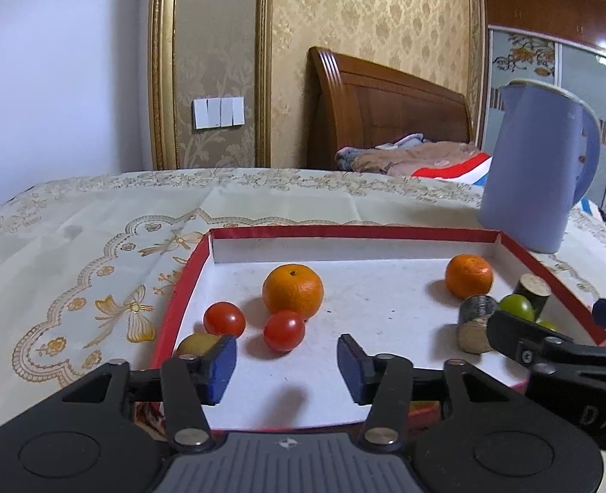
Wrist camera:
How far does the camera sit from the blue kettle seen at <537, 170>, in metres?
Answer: ~0.344 m
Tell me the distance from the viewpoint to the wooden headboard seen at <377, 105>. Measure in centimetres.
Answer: ~134.6 cm
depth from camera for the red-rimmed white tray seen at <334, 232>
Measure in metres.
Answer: ~0.296 m
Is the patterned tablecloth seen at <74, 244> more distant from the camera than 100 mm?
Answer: yep
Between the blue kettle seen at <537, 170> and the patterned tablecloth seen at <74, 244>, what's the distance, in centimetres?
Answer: ~59.4 cm
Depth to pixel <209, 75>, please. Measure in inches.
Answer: ~32.6 in
